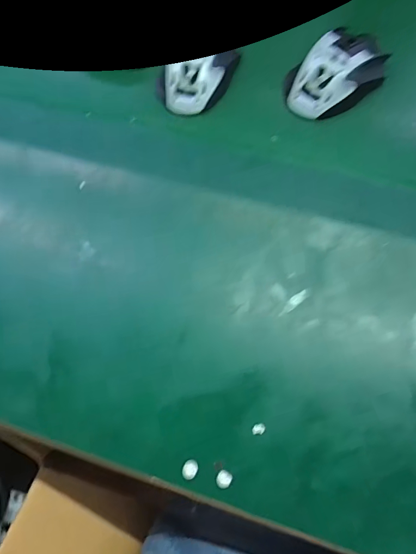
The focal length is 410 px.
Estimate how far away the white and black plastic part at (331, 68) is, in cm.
41.1
